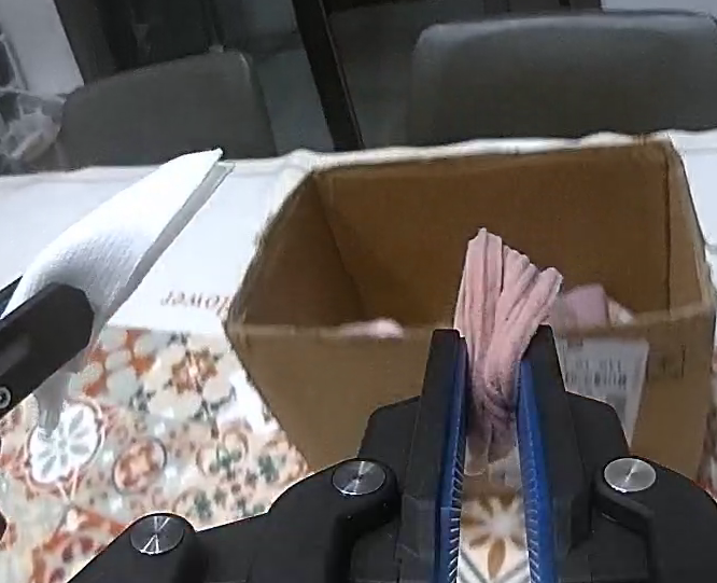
(1) Which is at a greater distance from the camera, the surface at (315,205) or the surface at (455,351)?
Solution: The surface at (315,205)
(2) Next, the distance between the surface at (110,479) and the surface at (355,446). Answer in cm.
Solution: 23 cm
(3) Between the surface at (315,205) and the surface at (448,350), what's the distance, in cm?
Solution: 32 cm
(4) What distance is there between the surface at (455,351) and the surface at (284,338), in cm?
Solution: 20 cm
(5) What's the camera's distance to the surface at (448,350), in cm?
Solution: 12 cm
(6) Taking the surface at (284,338) as the closer one, how much farther is the surface at (110,479), in cm?
Solution: 16 cm
(7) Camera-to-surface at (118,39) range, in cm?
Solution: 191 cm
(8) What's the depth of the surface at (355,446) in this frame, in cm?
Solution: 37 cm
